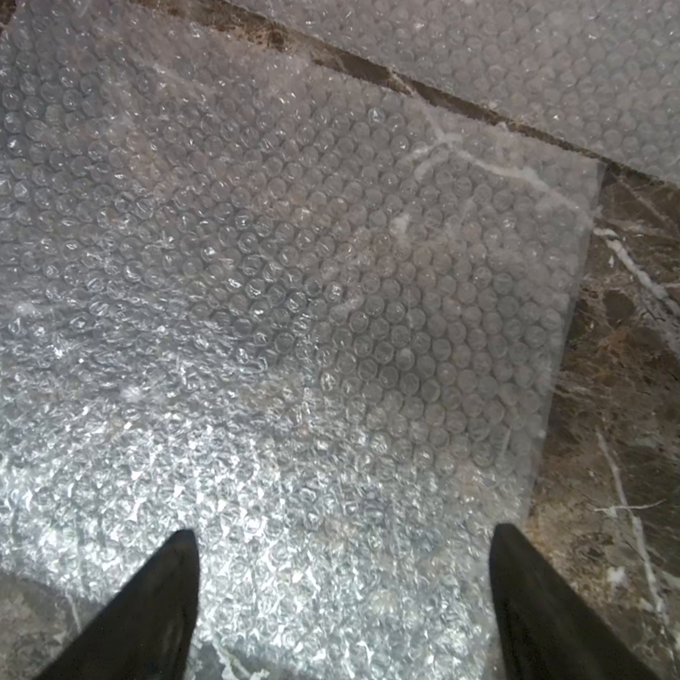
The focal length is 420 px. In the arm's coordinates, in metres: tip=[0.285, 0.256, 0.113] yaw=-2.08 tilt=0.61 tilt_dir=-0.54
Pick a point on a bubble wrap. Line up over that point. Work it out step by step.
Bubble wrap: pixel (231, 307)
Where the gripper would land: (340, 462)
Offset right in the image ≈ -0.053 m
Offset up in the image ≈ 0.067 m
Image right, in the arm's axes = (cos(yaw), sin(yaw)) = (cos(-2.08), sin(-2.08)) = (-0.487, -0.873)
Image up, in the arm's axes = (-sin(yaw), cos(yaw)) = (0.873, -0.487)
Move = offset right × image right + offset up × image up = -0.053 × (-0.487, -0.873) + 0.067 × (0.873, -0.487) = (0.084, 0.014) m
Goal = tip + move = (0.285, 0.256) + (0.084, 0.014) = (0.369, 0.270) m
Length of the move = √(0.084² + 0.014²) = 0.085 m
Lined up before moving (within 0.02 m)? 0.085 ≥ 0.02, so no
